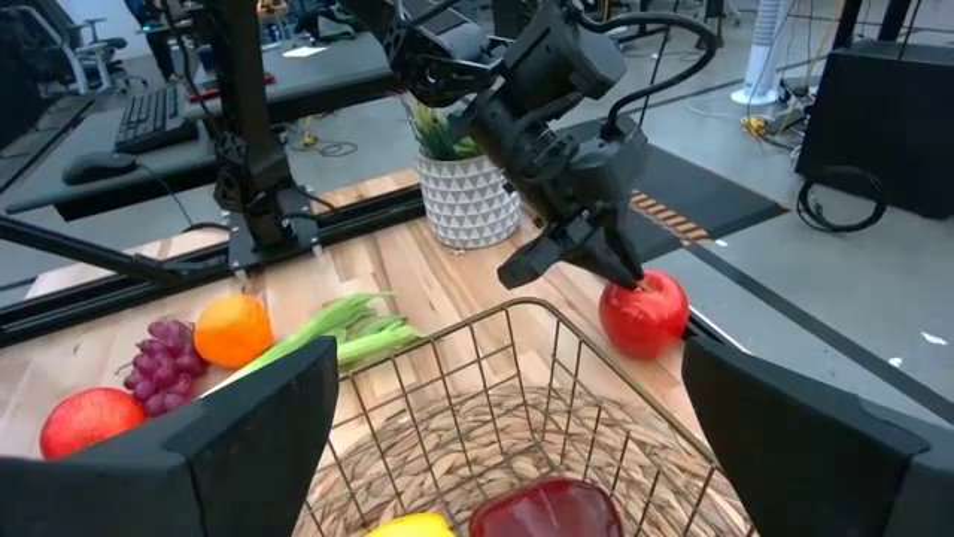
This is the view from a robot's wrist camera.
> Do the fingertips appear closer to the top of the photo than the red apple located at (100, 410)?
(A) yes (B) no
A
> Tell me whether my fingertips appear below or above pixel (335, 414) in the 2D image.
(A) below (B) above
B
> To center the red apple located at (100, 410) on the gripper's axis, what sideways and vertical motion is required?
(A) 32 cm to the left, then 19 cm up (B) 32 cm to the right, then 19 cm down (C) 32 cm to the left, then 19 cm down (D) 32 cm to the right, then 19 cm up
C
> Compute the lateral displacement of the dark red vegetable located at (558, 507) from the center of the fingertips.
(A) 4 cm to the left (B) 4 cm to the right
B
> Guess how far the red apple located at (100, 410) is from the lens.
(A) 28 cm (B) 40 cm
B
